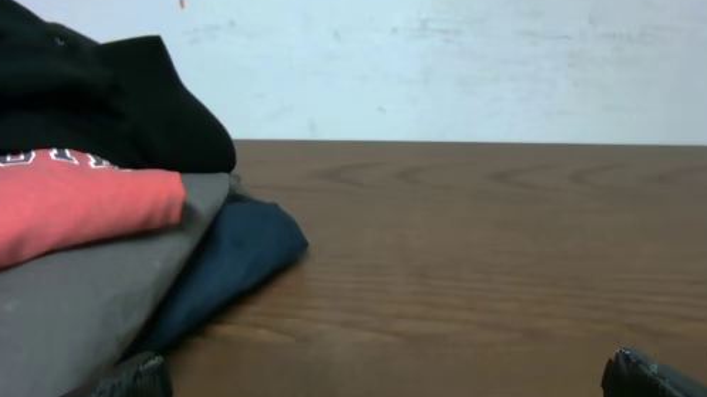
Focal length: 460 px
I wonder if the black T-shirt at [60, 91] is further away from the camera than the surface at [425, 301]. No
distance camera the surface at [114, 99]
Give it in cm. 29.0cm
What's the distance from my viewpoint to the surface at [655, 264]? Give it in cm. 38.0cm
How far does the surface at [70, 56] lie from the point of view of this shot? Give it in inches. 11.0in
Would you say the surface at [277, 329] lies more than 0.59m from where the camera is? No
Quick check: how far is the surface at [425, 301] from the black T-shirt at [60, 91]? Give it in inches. 10.5in
